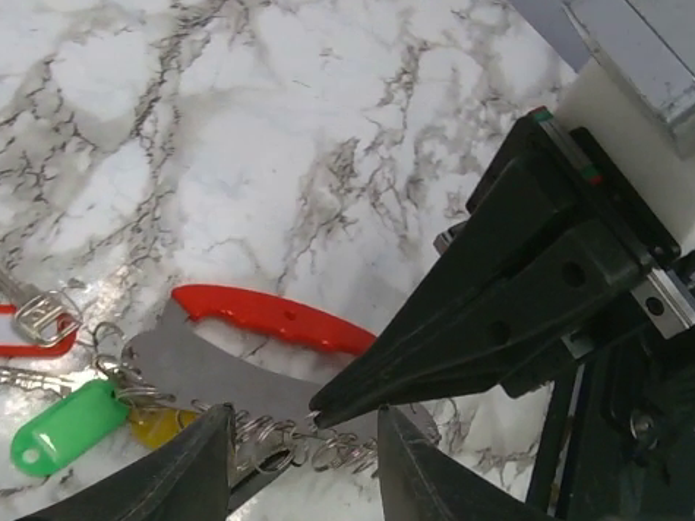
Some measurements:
> Which has fewer pixel columns between it and the image's left edge: the green key @ (x=79, y=420) or the red curved handle @ (x=255, y=310)?
the green key
> If a crop box centered on the red curved handle @ (x=255, y=310) were slid until it was centered on the green key @ (x=79, y=420), would it slide left or right?
left
